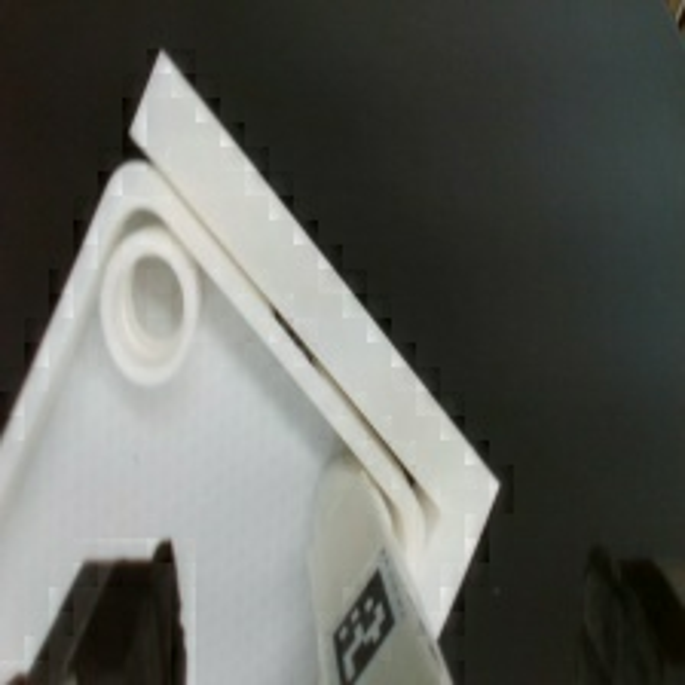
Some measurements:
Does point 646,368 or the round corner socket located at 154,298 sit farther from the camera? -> Point 646,368.
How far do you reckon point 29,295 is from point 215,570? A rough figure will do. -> 4 in.
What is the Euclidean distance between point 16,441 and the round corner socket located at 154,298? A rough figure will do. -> 2 in.
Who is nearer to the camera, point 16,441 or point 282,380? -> Point 16,441.
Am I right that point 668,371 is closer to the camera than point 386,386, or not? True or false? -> False.
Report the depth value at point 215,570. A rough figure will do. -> 9 in.
